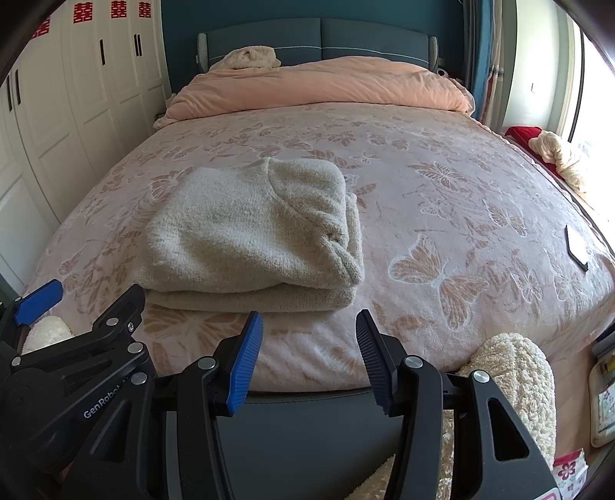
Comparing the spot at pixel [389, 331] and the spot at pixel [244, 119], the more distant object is the spot at pixel [244, 119].
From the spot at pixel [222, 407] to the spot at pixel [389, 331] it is 201mm.
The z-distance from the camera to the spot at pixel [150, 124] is 1390mm.
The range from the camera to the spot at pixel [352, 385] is 211mm.
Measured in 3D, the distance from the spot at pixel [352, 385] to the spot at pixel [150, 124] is 2164mm.
